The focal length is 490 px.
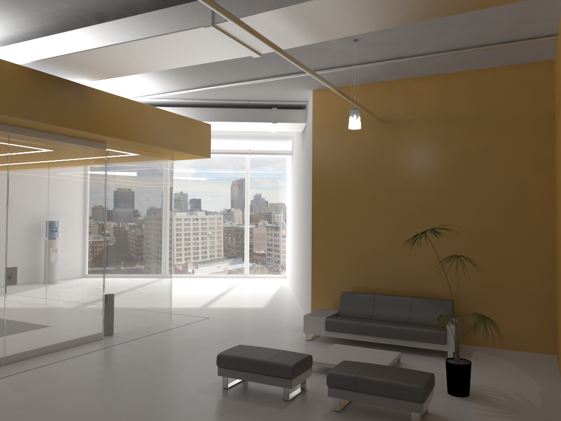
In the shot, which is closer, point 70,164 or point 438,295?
point 70,164

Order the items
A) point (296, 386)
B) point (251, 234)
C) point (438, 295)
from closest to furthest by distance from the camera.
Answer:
point (296, 386) < point (438, 295) < point (251, 234)

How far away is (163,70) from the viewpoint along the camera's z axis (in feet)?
26.8

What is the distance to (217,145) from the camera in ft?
52.7

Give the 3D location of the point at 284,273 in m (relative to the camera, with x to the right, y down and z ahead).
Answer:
(0.15, 2.25, 17.24)

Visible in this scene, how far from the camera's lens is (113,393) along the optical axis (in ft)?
18.2

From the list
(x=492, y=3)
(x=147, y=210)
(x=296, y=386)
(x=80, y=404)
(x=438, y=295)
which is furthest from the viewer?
(x=147, y=210)

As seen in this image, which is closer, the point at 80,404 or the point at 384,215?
the point at 80,404

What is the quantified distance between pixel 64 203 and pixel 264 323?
4286 mm

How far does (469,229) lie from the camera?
26.0ft

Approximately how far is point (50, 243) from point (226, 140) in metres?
8.45

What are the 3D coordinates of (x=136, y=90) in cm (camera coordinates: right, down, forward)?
(-278, -232, 938)

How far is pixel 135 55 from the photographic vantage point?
6.02 meters

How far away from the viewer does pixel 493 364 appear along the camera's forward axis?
684 cm

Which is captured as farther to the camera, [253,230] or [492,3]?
[253,230]

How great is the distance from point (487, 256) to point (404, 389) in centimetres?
389

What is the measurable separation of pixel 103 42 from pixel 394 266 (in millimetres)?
5735

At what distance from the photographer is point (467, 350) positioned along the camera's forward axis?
24.8 feet

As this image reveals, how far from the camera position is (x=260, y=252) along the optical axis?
17.2 metres

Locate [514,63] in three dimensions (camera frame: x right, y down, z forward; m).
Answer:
(3.68, -2.31, 7.64)

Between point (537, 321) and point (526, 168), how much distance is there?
2369 mm

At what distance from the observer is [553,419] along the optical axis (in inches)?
193

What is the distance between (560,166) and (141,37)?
5.34m
